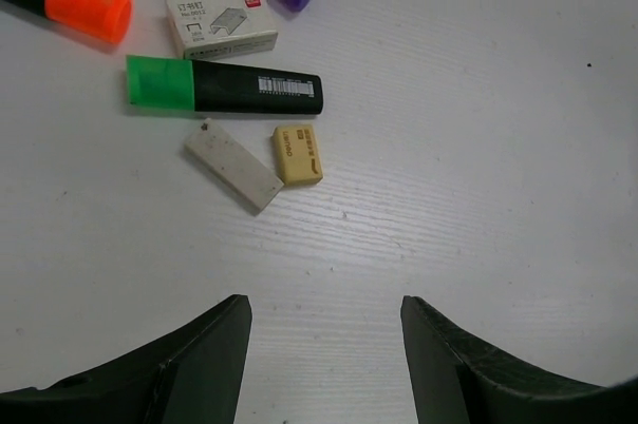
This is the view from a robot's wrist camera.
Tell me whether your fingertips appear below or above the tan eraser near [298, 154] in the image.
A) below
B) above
A
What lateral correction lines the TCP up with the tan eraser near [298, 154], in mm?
18 millimeters to the left
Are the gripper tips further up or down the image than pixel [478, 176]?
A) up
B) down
B
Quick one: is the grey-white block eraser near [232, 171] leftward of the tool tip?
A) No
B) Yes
B
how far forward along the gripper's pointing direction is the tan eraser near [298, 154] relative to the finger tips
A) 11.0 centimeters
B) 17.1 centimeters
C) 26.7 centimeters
A
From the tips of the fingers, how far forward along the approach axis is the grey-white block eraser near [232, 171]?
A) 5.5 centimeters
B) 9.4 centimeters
B
